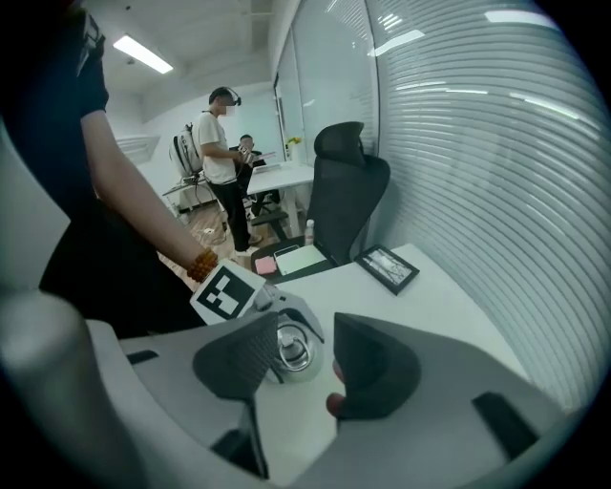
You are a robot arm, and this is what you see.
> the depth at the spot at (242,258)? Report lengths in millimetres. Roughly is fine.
approximately 1617 millimetres
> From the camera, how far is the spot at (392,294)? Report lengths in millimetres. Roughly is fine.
approximately 301 millimetres
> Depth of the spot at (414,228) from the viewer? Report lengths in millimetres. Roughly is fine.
approximately 443 millimetres
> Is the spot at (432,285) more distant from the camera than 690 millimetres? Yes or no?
no
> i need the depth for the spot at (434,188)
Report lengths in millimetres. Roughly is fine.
approximately 327 millimetres
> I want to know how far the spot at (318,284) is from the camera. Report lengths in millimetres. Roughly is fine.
approximately 352 millimetres
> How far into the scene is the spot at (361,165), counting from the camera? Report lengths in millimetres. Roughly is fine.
approximately 475 millimetres
